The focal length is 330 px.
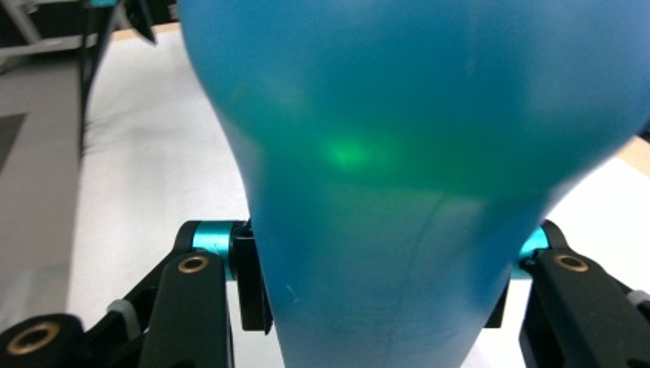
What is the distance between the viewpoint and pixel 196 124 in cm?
37.1

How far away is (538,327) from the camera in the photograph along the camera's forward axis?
0.072 m

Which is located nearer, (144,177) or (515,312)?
(515,312)

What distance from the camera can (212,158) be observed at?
13.12 inches

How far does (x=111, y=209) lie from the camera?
0.288 metres

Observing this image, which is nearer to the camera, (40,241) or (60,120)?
(40,241)

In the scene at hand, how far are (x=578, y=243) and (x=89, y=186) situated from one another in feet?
1.400

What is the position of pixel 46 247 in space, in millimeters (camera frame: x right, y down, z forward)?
(-1051, 238, 1252)

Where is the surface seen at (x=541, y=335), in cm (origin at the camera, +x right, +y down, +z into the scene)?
(4.7, 3.2, 7.1)

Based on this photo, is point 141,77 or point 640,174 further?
point 141,77

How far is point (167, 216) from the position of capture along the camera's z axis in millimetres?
283

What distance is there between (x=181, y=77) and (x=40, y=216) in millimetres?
1363

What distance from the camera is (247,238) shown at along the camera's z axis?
0.277 feet

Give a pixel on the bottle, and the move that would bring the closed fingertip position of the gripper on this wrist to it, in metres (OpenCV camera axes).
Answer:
(414,175), offset (0.003, -0.009, -0.067)

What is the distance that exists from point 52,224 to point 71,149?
482 mm

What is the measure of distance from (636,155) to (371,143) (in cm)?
43.4

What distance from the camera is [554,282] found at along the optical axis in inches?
2.56

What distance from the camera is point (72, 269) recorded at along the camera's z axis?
9.83 inches
